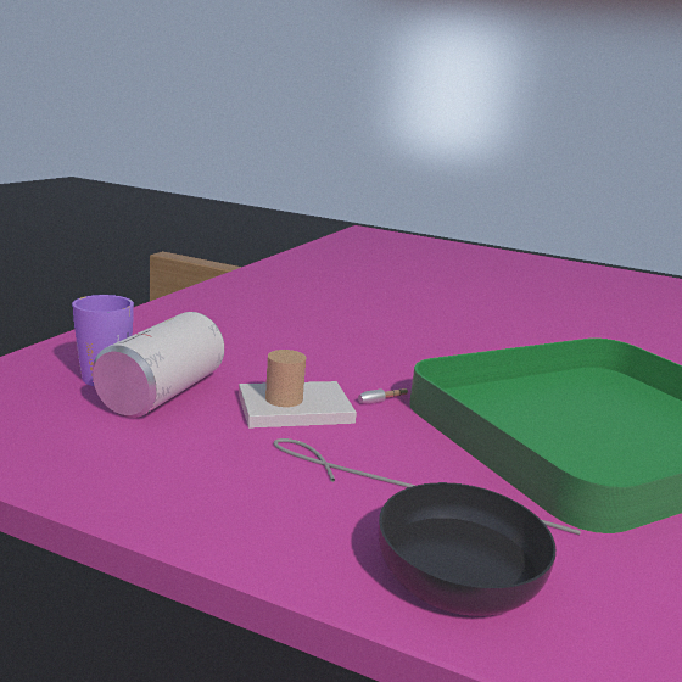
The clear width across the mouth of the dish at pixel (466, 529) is 0.107 m.
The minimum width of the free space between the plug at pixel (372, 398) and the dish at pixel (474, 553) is 0.190 m.
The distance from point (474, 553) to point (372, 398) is 0.239 m.
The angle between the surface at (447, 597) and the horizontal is 78°.
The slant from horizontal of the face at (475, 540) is 0°.
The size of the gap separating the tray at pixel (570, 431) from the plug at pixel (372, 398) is 0.005 m.
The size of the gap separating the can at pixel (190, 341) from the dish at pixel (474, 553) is 0.234 m.
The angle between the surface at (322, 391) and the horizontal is 0°.
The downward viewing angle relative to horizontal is 20°.
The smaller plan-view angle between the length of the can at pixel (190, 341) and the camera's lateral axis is 69°.
